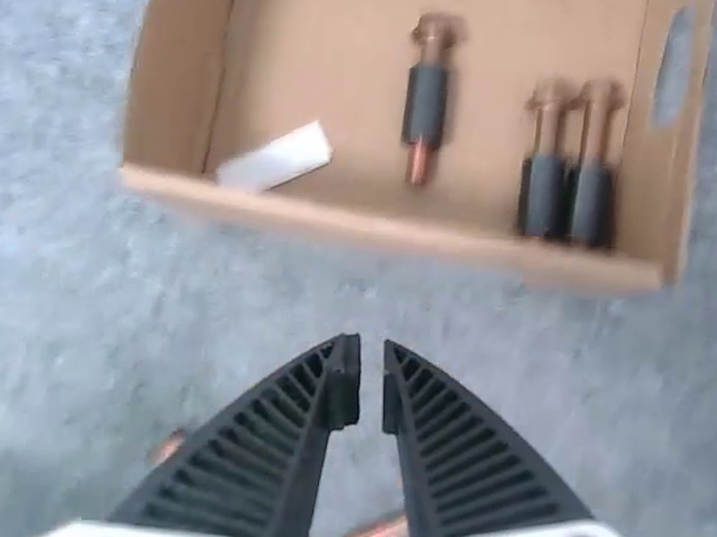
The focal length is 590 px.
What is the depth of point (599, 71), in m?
0.27
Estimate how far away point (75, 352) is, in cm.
25.8
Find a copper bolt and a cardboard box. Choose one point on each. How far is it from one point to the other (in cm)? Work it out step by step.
Copper bolt: pixel (602, 96), depth ≈ 25.1 cm
Cardboard box: pixel (269, 37), depth ≈ 27.0 cm
Gap in the image plane ≈ 14.8 cm
Depth gap = 27.0 − 25.1 = 1.9 cm
Straight-line distance = √(gap in the image plane² + depth gap²) = √(14.8² + 1.9²) = 14.9 cm
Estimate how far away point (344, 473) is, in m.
0.25
